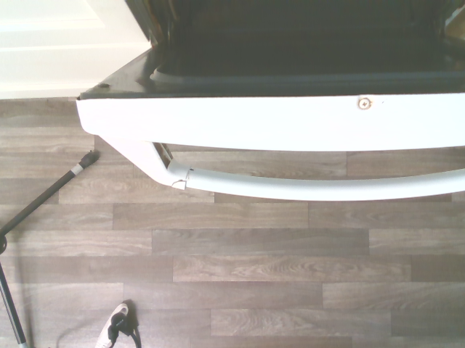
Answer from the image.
Estimate, in the real 3D scene, the distance from the point at (453, 151) to the point at (431, 12). Tell me briefly. Around 19.0 in.
Quick one: depth of the point at (431, 12)? Tell me briefly. Roughly 28.9 in.
From the point at (100, 72), how far is the point at (149, 41)? Answer in a sentence. I get 8.1 in.
I need the depth offset of the point at (453, 151) relative to the point at (127, 56), please. Tell me briefly. About 12.6 in further away.
Give the depth of the point at (149, 41) relative to the camera. Answer in a sentence. I'd estimate 28.2 in.
